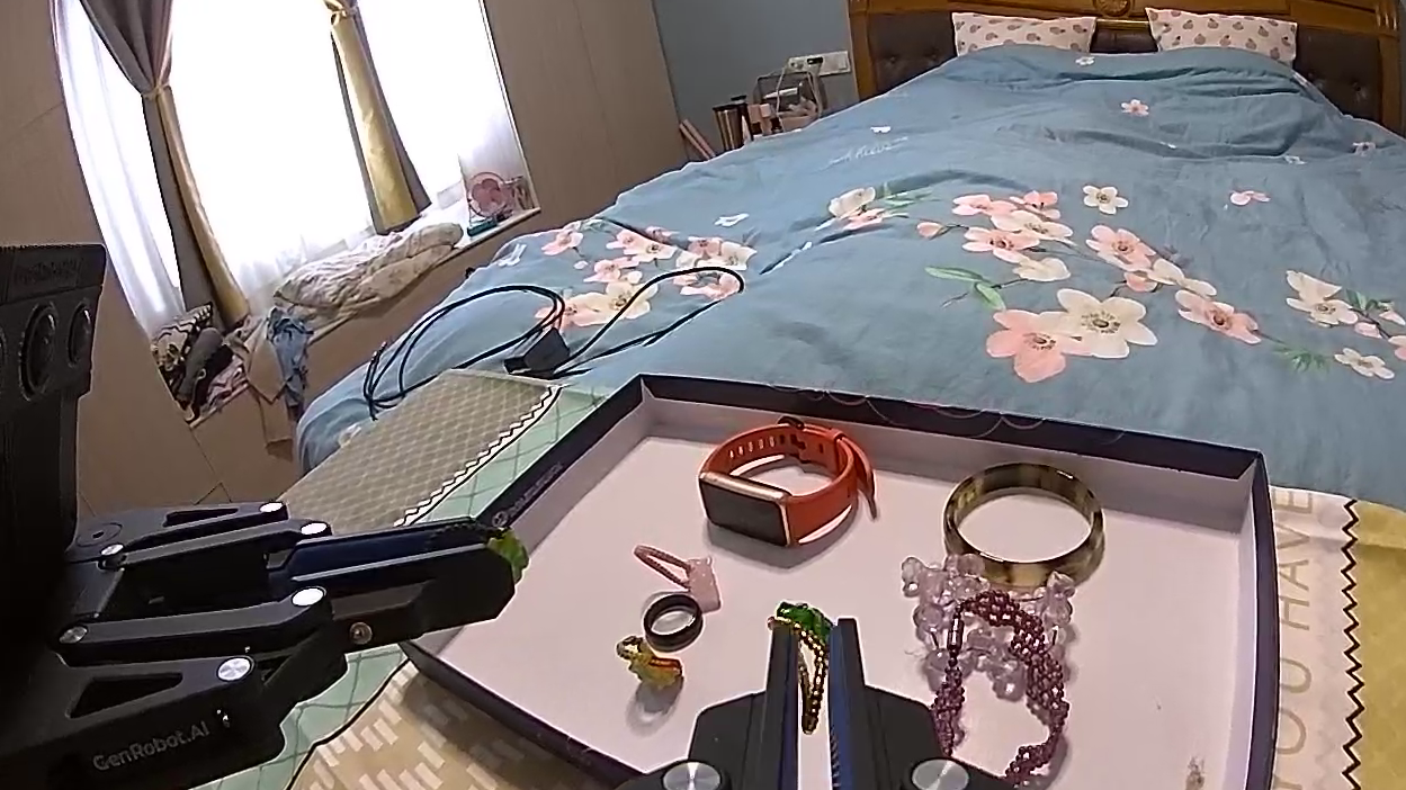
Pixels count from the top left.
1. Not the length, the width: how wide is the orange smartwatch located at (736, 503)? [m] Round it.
Probably around 0.07m.
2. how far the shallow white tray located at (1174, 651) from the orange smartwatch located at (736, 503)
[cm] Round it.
Roughly 17cm.
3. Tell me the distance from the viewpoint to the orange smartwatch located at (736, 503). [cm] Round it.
About 27cm.
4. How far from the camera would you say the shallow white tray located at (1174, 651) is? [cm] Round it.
About 20cm.
